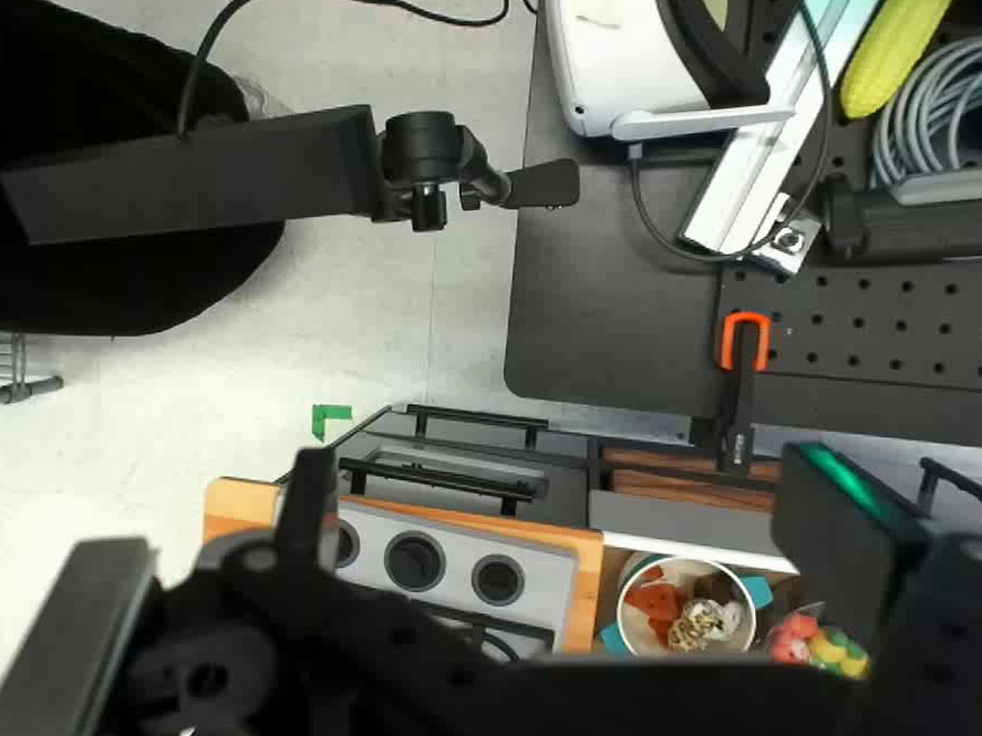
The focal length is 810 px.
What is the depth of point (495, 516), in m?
0.838
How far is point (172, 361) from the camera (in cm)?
147.1
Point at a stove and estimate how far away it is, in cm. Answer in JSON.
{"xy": [455, 592], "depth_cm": 78.7}
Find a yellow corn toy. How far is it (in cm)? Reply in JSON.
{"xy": [896, 51], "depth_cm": 48.5}
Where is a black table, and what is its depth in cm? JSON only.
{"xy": [937, 343], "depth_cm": 53.4}
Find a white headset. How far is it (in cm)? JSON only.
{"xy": [640, 54], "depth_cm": 50.6}
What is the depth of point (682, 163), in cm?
56.8
